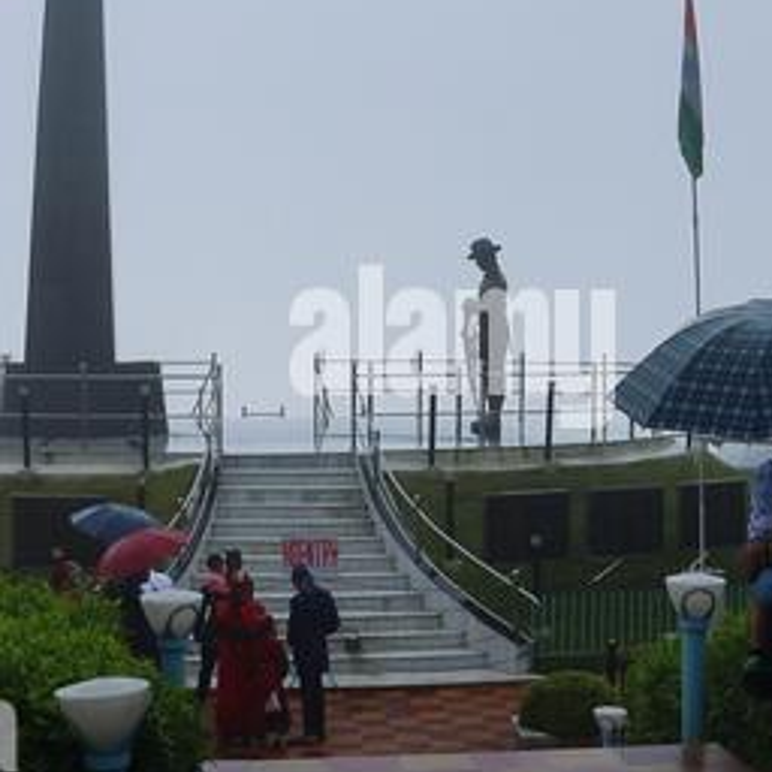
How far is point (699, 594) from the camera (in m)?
8.391
